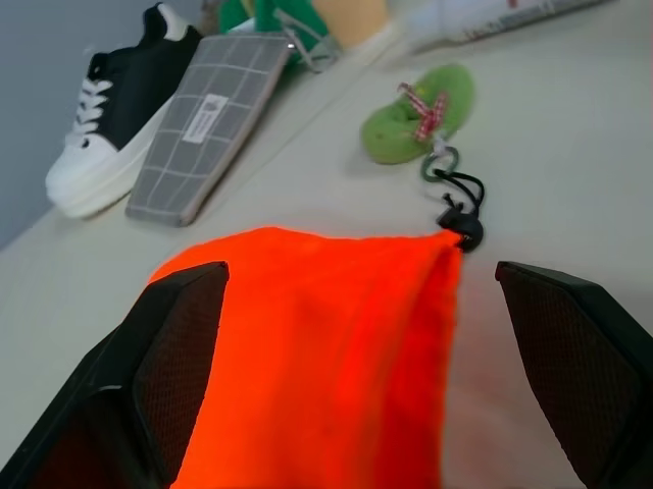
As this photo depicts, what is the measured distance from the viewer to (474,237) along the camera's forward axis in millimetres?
169

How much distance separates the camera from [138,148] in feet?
1.46

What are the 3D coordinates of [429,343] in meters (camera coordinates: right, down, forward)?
(0.038, 0.036, 0.147)

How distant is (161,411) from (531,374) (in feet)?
0.25

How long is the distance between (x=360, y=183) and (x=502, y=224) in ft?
0.31

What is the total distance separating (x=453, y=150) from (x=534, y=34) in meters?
0.11

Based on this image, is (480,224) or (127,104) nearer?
(480,224)

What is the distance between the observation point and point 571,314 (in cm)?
7.2

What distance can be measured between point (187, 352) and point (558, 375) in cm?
7.1

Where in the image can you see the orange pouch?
(327, 337)

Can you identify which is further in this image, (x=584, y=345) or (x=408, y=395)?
(x=408, y=395)

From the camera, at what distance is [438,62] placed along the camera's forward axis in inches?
11.42

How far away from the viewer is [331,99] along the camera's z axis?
34.3 centimetres

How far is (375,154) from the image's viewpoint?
24.1cm

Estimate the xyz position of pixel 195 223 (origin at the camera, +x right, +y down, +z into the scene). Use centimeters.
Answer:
(-10.4, -1.9, 32.2)

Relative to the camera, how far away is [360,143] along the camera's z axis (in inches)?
10.72

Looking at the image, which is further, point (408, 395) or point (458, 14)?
point (458, 14)

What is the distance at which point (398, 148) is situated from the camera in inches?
9.13
